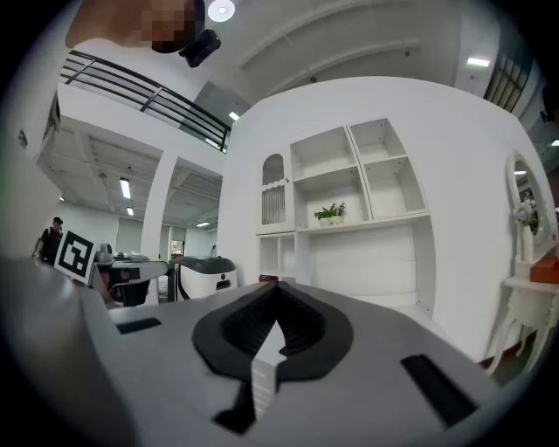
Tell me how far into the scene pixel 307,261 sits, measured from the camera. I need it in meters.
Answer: About 0.816 m
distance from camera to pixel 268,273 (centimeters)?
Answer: About 77.7 cm
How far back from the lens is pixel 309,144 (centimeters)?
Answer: About 86.3 cm
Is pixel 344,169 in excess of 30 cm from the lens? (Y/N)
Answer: Y
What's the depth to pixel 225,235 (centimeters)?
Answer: About 161.1 cm
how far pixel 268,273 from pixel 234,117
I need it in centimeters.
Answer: About 495.3 cm
